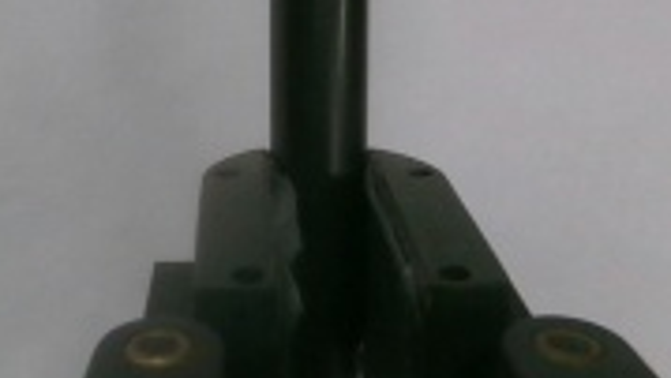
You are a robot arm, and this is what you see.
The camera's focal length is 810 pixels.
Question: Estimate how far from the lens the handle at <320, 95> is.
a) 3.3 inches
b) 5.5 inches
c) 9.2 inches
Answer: a)

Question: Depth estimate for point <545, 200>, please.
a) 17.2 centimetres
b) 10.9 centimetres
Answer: a)

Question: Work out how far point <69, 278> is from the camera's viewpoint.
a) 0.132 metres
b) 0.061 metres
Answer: a)

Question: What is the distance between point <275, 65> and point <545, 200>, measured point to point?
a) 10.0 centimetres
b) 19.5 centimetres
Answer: a)

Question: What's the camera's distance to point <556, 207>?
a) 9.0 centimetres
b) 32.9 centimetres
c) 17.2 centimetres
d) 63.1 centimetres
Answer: c)

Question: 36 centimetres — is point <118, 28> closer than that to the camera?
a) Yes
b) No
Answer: a)

